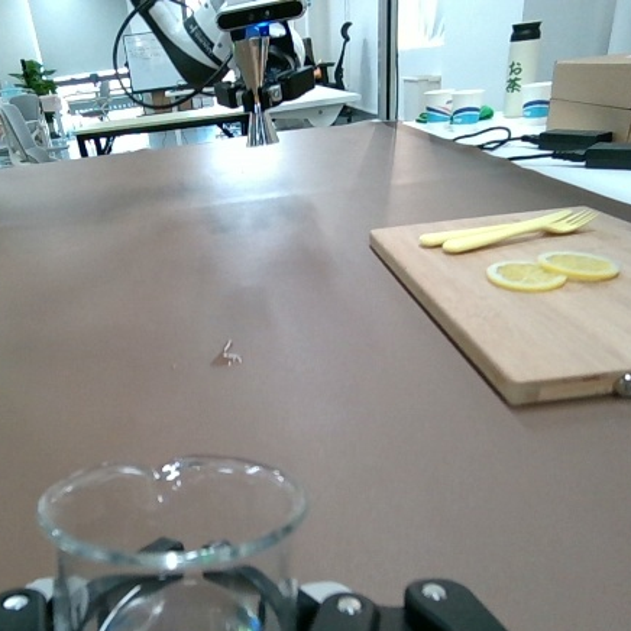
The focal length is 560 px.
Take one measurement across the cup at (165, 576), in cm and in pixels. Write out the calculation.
Real size ≈ 4.7 cm
Edges: (57, 576), (290, 576)
Size in pixels = 290 - 57 = 233 px
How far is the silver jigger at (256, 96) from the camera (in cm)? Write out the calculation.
Real size ≈ 13.2 cm
Edges: (250, 38), (261, 145)
Size in pixels = √((261 - 250)² + (145 - 38)²) = 108 px
Distance = focal length · real size / size in pixels = 560 · 13.2 / 108 = 68.4 cm
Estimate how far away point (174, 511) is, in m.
0.138
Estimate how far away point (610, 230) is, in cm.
53.1
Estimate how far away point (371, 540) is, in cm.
25.5
